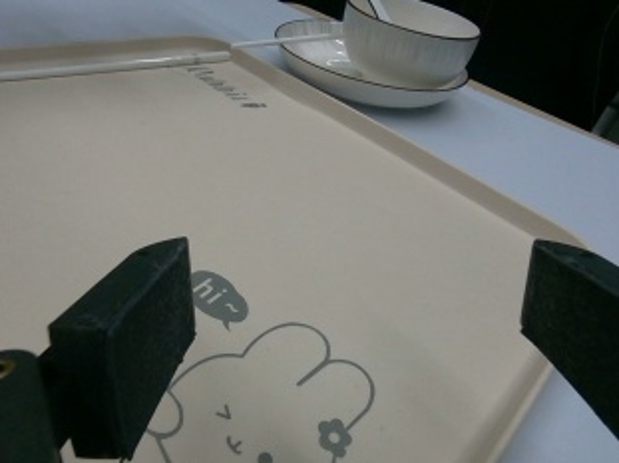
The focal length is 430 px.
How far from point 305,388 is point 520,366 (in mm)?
92

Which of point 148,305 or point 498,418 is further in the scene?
point 498,418

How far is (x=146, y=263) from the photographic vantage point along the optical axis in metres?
0.084

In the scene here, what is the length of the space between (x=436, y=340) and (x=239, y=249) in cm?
9.8

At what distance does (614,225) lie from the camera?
283mm

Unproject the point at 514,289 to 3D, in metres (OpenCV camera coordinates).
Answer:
(0.103, 0.029, 0.214)

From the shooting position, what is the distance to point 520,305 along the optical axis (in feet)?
0.676

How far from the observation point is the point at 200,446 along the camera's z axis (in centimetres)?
13.5

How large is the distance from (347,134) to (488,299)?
16.1 cm

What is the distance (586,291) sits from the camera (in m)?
0.079

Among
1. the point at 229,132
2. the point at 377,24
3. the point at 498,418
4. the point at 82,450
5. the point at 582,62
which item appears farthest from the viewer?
the point at 582,62

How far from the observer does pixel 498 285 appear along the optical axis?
0.214 m

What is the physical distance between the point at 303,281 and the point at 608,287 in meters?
0.135

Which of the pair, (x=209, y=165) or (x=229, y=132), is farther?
(x=229, y=132)

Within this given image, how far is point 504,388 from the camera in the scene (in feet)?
0.551

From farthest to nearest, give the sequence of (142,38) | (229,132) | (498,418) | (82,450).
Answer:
(142,38)
(229,132)
(498,418)
(82,450)

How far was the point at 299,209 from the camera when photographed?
0.237 metres

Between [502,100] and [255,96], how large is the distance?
0.874 feet

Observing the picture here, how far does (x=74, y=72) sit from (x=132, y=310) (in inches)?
12.56

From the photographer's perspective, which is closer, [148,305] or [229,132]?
[148,305]

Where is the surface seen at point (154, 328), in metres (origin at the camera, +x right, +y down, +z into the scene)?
(-0.028, 0.018, 0.078)

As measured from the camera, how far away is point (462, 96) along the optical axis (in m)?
0.433

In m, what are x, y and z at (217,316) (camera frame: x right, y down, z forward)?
(-0.037, 0.034, 0.174)
